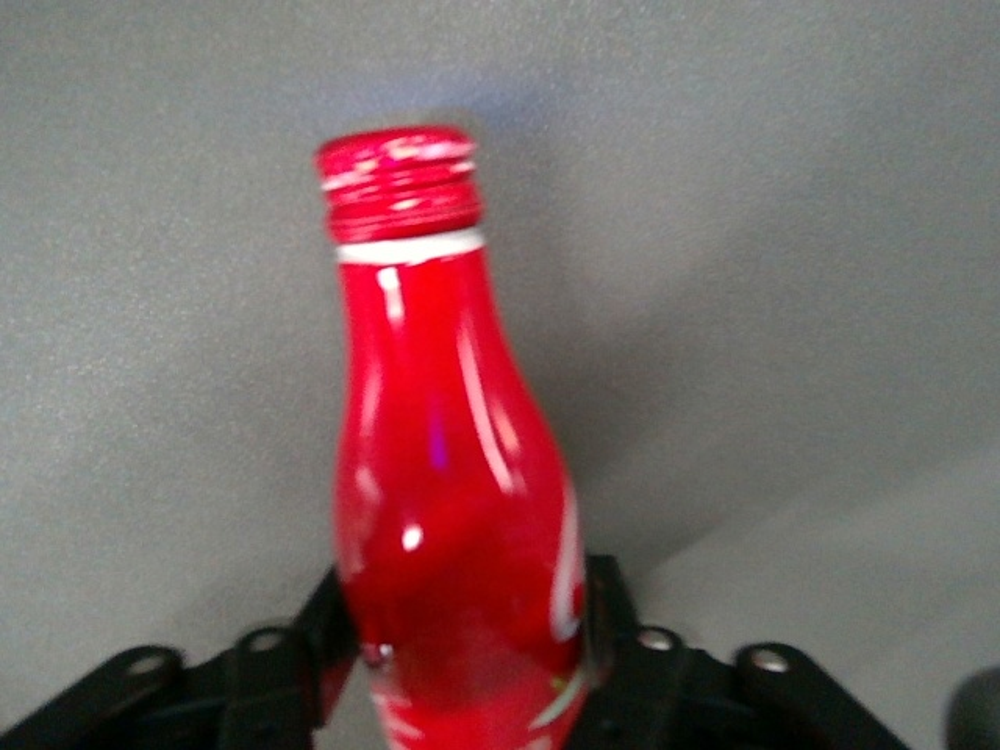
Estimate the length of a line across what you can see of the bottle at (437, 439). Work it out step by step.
Real size ≈ 4.4 cm
Endpoints: (339, 444), (550, 434)
Size in pixels = √((550 - 339)² + (444 - 434)²) = 211 px
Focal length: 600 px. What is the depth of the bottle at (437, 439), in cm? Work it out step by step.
Distance from the camera = focal length · real size / size in pixels = 600 · 4.4 / 211 = 12.5 cm
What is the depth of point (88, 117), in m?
0.122
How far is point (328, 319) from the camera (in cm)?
13.8
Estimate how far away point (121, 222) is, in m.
0.128
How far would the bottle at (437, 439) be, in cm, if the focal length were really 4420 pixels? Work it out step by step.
Distance from the camera = focal length · real size / size in pixels = 4420 · 4.4 / 211 = 92.2 cm
